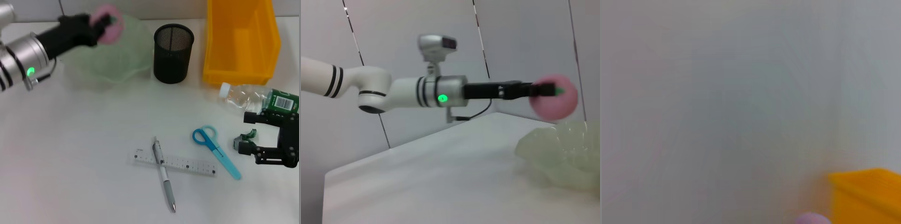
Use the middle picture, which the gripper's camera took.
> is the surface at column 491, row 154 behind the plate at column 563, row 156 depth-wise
yep
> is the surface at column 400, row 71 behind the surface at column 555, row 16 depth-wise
yep
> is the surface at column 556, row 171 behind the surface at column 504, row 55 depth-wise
nope
